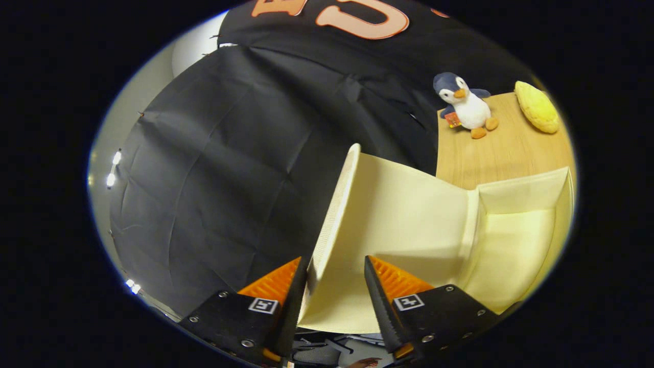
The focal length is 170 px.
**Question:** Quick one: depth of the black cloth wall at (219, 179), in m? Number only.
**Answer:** 0.500

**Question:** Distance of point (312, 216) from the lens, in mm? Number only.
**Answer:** 625

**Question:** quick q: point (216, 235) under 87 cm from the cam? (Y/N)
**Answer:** Y.

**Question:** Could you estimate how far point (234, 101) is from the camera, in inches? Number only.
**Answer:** 20.5

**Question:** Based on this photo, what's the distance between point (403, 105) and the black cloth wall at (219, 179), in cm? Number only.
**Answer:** 87.0

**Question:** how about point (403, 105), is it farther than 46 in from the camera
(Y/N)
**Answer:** N.

